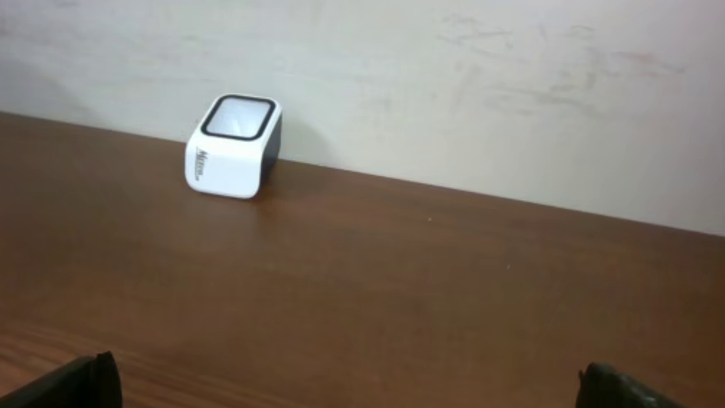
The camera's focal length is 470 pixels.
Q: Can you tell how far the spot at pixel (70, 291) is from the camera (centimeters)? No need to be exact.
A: 36 cm
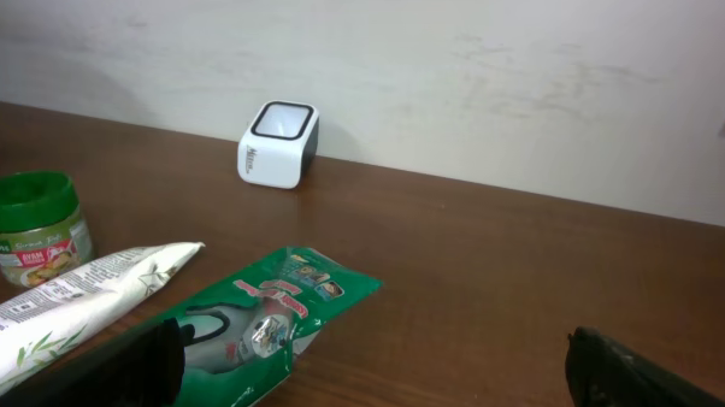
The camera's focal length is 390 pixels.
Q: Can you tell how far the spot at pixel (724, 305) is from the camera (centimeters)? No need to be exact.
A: 41 cm
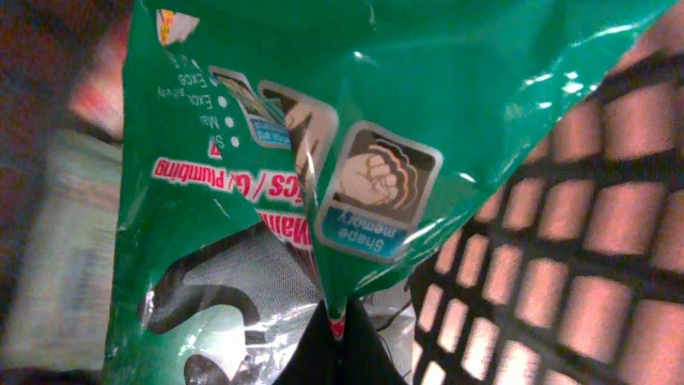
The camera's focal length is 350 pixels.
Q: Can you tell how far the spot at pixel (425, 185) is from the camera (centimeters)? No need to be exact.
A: 9 cm
